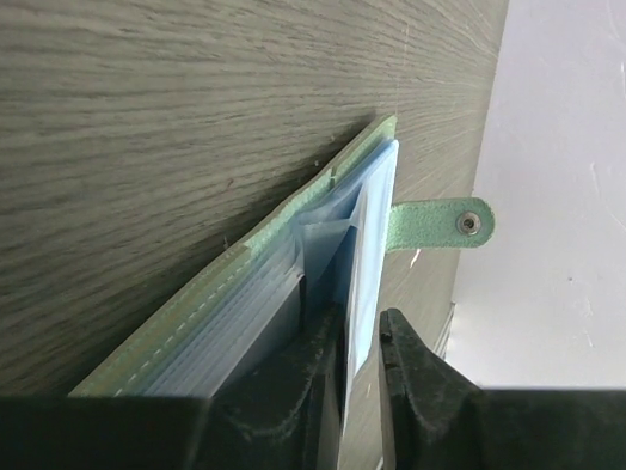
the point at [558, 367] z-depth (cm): 60.9
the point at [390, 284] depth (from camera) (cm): 26.0
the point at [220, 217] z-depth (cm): 10.4
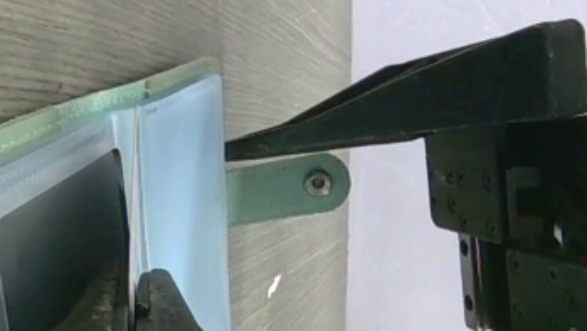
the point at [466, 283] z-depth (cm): 26.8
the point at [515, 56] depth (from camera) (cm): 18.8
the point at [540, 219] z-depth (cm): 22.7
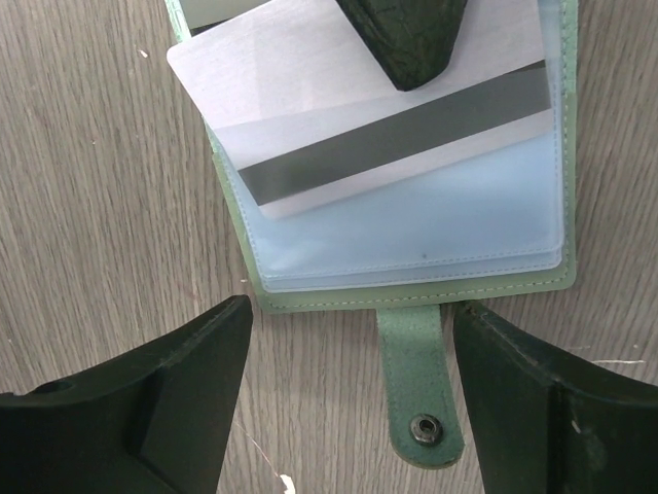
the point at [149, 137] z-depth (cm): 14.2
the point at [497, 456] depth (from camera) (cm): 10.2
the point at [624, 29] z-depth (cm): 10.6
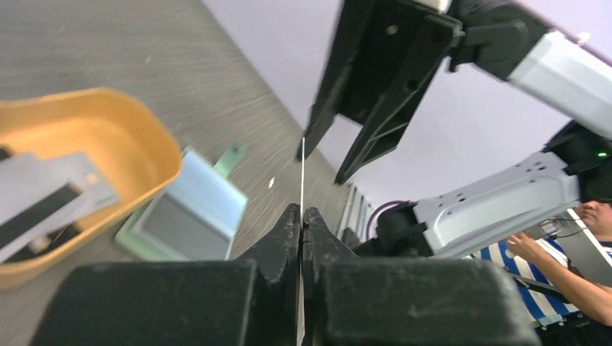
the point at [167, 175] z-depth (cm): 30.2
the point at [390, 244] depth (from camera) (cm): 45.8
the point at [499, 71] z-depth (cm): 29.2
